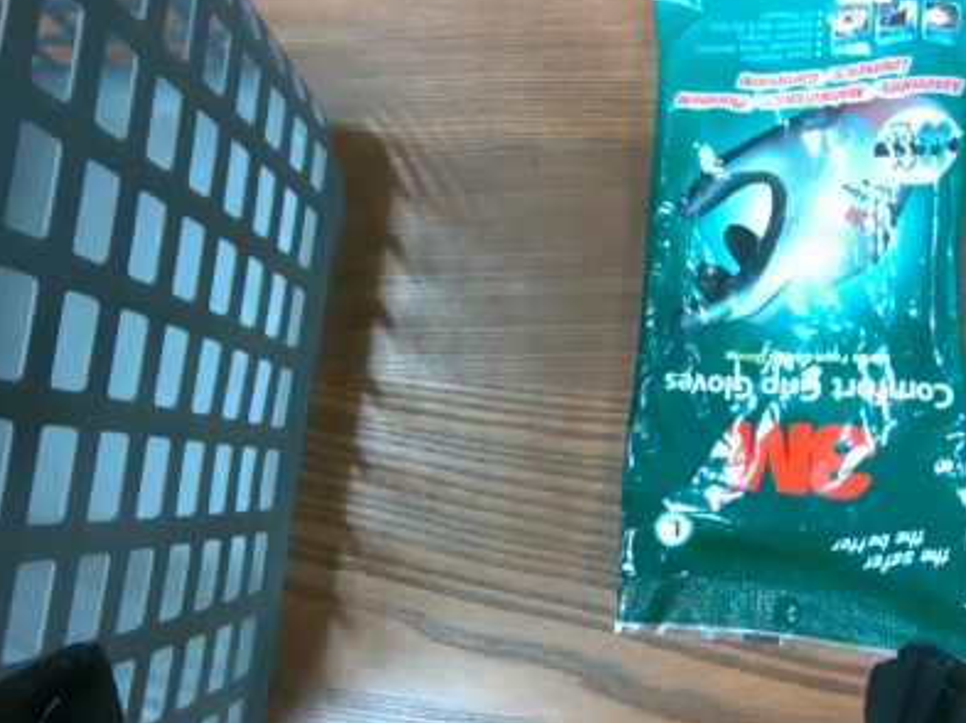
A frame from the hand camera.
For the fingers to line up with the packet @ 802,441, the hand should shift 12.4 cm right.
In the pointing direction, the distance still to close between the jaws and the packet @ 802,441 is 22.1 cm.
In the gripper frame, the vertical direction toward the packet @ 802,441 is down.
